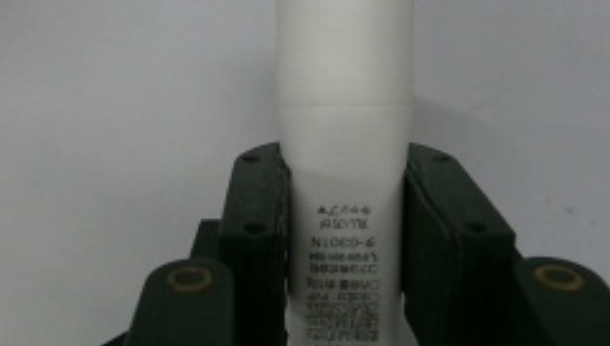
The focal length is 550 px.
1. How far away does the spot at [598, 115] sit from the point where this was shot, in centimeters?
About 13.0 centimeters
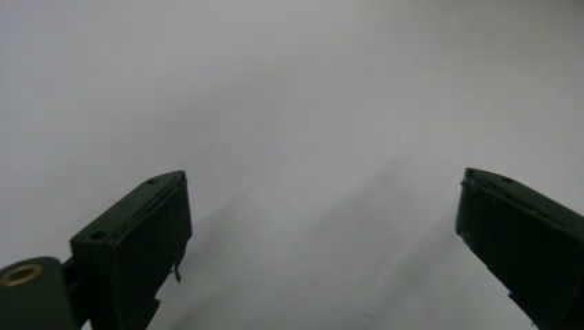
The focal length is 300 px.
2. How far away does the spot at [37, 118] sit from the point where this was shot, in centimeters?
About 13.4 centimeters
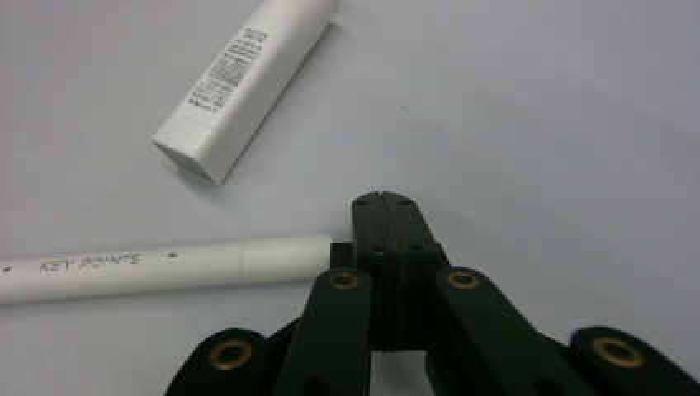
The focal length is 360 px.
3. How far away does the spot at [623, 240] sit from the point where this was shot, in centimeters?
About 11.2 centimeters
